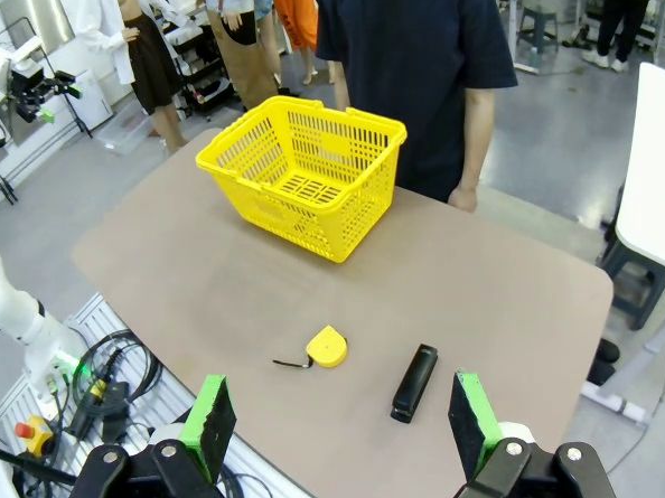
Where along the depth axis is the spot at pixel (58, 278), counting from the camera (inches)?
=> About 89.3 inches
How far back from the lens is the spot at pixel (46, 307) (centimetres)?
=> About 212.2 centimetres
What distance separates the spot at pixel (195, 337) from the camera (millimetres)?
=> About 720 millimetres
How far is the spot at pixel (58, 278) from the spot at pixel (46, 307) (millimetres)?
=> About 229 millimetres
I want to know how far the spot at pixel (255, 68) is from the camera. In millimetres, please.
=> About 2140 millimetres
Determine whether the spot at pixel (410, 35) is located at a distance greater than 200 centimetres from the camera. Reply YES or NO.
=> NO
